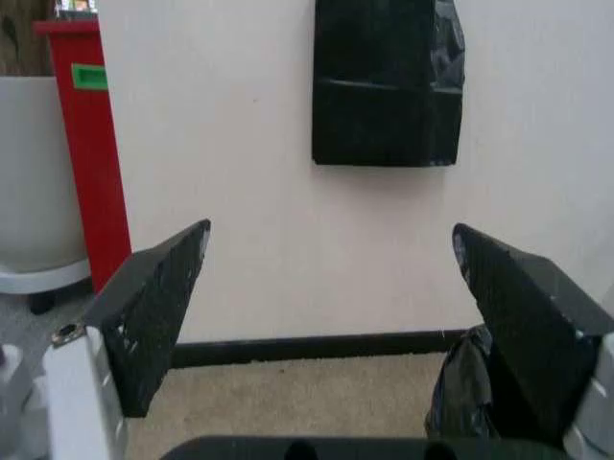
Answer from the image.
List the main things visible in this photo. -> Gripper fingers, pale wall, black wrapped box shape, red bin-like object, white rounded container, black plastic, floor
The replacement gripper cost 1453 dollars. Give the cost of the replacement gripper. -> 1453 dollars
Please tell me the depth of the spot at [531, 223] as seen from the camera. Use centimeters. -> 78.1
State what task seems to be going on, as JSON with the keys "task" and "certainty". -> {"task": "unclear; the open gripper is facing a pale wall with black plastic nearby", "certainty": "low"}
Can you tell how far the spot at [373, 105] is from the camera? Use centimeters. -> 61.3
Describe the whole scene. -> An open gripper with dark fingers faces a pale wall that has a black, box-shaped item wrapped in shiny material on its upper part. On the left stand a tall red object with a green patch and a white rounded container. Some crinkled black plastic is at the lower right, near the speckled beige floor.
